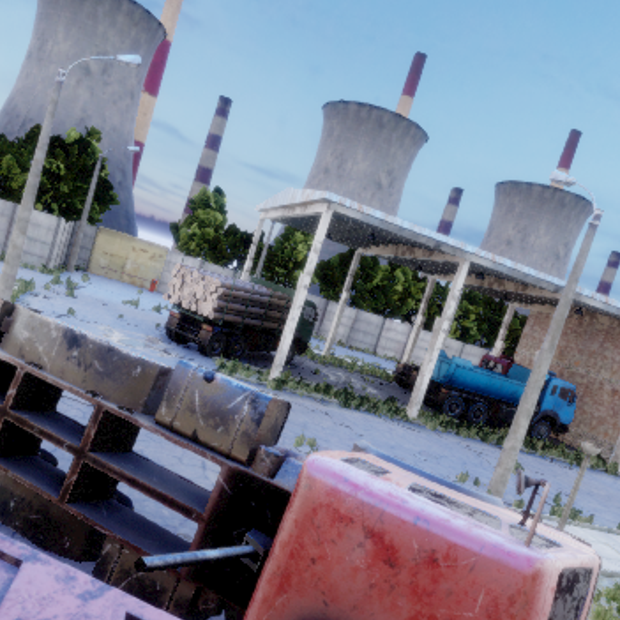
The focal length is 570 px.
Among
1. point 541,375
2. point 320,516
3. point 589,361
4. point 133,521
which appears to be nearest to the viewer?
point 320,516

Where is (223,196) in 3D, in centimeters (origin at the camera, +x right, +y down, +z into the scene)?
(-964, -1226, 6277)

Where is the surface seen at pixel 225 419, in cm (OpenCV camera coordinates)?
(-103, 134, 672)

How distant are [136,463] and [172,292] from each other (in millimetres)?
18910

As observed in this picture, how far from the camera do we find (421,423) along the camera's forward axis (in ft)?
83.5

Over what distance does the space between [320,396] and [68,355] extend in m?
17.7

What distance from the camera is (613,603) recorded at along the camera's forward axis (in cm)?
1196

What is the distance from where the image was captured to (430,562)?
3597 millimetres

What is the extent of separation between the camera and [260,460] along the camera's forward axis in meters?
6.49

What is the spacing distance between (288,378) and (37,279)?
16818 millimetres

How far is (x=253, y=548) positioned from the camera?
5803mm

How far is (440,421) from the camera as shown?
2758cm

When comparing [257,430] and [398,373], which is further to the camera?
[398,373]

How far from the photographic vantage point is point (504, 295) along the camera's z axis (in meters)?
38.5

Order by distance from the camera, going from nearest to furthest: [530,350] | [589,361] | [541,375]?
1. [541,375]
2. [589,361]
3. [530,350]

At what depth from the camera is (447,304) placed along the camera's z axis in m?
26.3

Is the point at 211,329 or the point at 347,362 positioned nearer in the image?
the point at 211,329

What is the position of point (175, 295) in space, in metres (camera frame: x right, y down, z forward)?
(-6.12, -0.57, 25.47)

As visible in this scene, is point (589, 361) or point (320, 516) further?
point (589, 361)

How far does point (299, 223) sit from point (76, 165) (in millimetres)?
18733

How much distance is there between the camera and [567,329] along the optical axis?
125 ft

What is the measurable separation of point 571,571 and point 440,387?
26665 mm

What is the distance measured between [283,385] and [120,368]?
15.7 m
